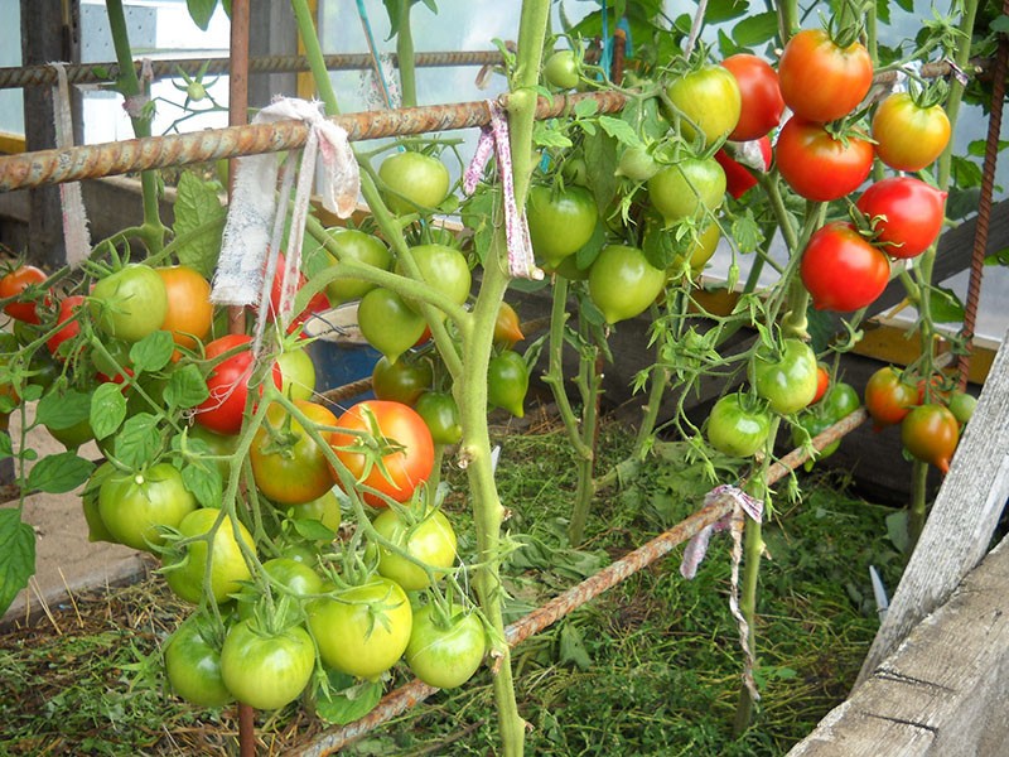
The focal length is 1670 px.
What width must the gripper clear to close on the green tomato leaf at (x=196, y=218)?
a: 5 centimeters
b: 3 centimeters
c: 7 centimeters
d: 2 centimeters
b
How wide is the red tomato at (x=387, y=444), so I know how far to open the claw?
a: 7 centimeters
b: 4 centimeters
a
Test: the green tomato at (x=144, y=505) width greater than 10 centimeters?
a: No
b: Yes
a
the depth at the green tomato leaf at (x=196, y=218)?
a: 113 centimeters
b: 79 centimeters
a
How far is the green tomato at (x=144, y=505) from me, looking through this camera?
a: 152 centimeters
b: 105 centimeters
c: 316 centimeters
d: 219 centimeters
b
